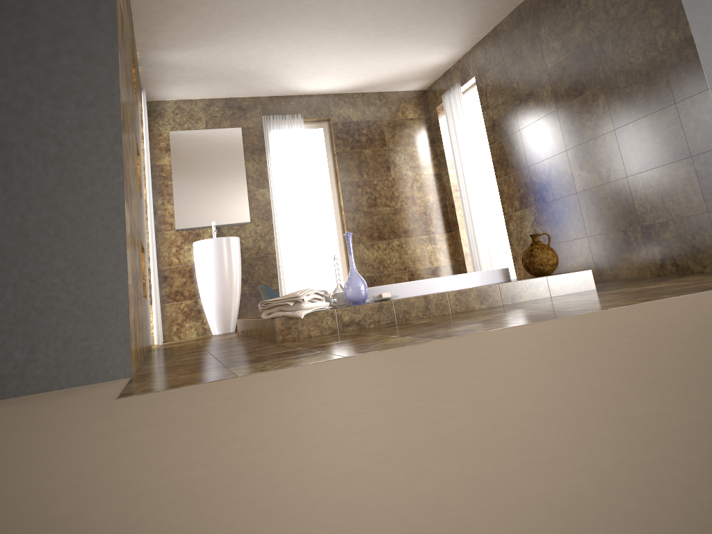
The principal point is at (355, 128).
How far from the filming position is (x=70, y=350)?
7.56 feet

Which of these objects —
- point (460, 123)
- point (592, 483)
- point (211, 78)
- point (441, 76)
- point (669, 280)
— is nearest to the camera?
point (592, 483)

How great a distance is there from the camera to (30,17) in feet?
8.64

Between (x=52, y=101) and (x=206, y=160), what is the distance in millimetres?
3967

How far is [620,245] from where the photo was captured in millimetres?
4442

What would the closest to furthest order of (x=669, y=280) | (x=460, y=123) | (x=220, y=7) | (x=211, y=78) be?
(x=669, y=280) → (x=220, y=7) → (x=211, y=78) → (x=460, y=123)

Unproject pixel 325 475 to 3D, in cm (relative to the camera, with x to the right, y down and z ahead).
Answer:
(-3, 38, 66)

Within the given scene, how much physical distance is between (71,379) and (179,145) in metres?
4.32

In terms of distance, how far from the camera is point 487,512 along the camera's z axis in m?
0.49

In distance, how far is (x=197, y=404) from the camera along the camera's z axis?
1.35 m

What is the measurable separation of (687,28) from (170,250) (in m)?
4.98

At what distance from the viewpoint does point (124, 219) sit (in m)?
2.50

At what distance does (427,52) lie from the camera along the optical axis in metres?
6.31

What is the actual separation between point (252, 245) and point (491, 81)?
9.89 feet

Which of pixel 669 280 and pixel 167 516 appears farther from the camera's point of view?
pixel 669 280

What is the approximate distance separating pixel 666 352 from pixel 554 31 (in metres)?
4.24

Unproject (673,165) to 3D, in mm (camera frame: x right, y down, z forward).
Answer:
(2082, 243, 3942)

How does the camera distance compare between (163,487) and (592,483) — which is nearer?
(592,483)

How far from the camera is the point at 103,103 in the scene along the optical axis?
261 cm

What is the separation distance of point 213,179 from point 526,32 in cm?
353

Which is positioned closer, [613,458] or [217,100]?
[613,458]

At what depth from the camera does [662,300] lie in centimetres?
224

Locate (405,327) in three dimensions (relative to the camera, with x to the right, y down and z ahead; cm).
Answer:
(23, 93, 282)
